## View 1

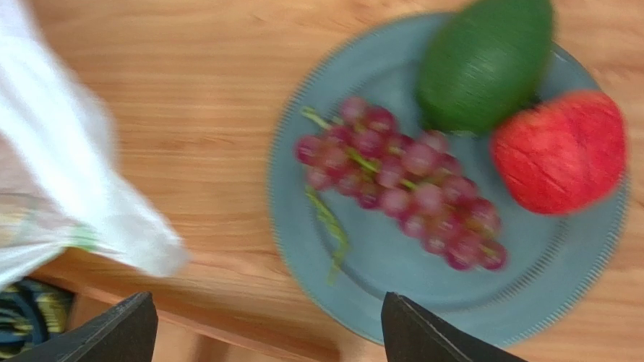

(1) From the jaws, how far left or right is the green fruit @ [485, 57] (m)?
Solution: 0.114 metres right
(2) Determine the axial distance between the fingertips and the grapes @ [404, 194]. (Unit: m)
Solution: 0.118 metres
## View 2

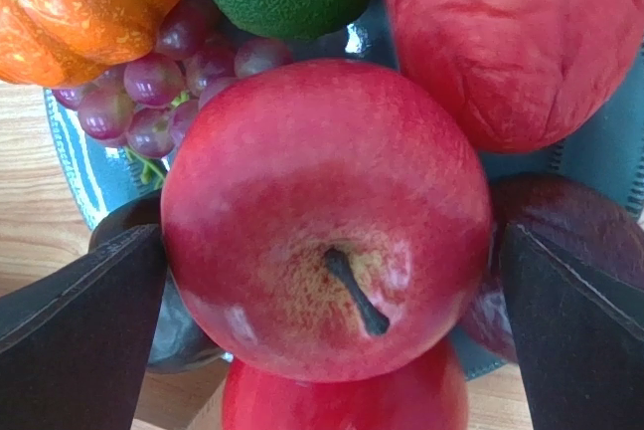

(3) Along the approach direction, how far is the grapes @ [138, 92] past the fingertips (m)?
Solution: 0.066 metres
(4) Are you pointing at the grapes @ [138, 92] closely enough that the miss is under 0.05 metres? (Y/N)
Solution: N
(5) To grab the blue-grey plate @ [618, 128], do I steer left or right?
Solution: Right
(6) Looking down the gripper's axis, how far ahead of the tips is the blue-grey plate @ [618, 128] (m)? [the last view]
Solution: 0.051 metres
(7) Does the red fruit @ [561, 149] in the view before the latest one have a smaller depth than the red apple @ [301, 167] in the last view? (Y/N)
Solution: N
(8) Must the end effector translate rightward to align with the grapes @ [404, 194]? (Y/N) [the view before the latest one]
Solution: Y
